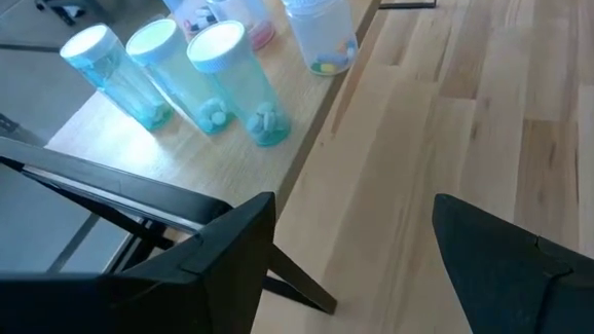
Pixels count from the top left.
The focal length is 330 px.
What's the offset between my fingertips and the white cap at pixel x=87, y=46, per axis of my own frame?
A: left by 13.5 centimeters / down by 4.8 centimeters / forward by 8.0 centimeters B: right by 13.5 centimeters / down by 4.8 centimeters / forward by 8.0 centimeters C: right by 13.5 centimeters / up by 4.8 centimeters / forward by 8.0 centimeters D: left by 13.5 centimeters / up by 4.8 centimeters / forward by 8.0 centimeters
D
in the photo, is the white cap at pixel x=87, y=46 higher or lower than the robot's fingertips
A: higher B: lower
A
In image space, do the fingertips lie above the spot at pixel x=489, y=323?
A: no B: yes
B
